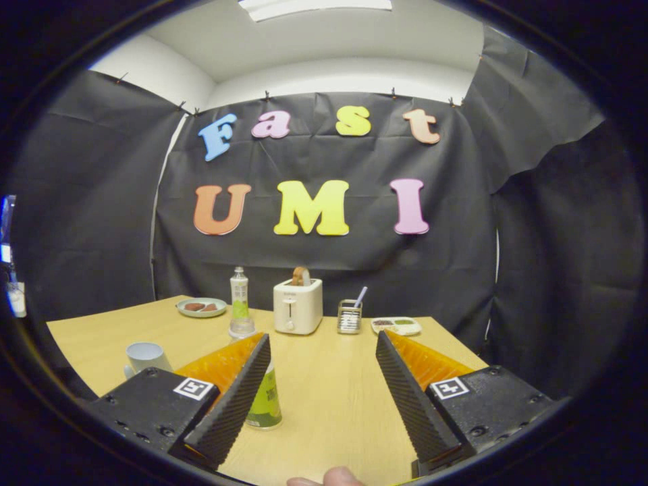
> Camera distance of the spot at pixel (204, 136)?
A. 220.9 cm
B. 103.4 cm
B.
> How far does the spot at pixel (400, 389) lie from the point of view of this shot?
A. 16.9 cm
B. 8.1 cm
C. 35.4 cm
B.
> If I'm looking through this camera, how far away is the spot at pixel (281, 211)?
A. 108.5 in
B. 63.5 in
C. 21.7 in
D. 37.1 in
D.
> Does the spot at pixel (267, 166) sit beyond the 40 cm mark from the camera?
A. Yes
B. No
A.
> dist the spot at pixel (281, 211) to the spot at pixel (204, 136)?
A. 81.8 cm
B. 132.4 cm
A.
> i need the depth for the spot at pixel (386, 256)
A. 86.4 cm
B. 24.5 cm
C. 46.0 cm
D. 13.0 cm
A.
